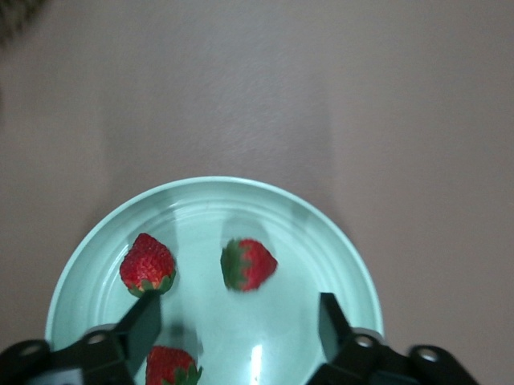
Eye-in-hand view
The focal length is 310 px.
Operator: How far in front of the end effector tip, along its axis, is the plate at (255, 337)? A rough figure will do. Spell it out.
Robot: four centimetres
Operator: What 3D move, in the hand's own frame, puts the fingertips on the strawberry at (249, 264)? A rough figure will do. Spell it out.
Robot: right by zero centimetres, up by two centimetres, forward by one centimetre
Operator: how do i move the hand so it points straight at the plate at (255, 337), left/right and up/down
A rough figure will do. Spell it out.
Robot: right by one centimetre, down by four centimetres
